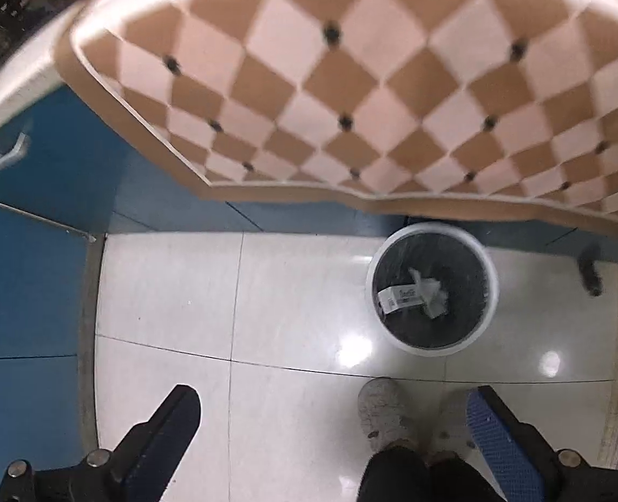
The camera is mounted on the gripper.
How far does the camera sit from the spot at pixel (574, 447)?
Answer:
That's 23.8 in.
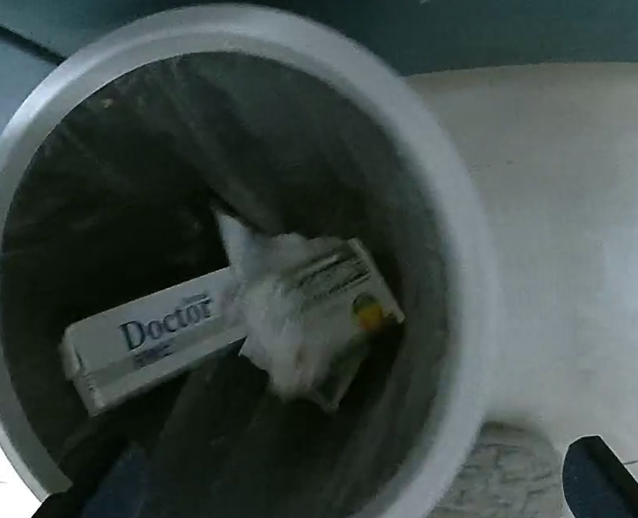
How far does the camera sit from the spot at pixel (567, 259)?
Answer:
That's 14.5 in.
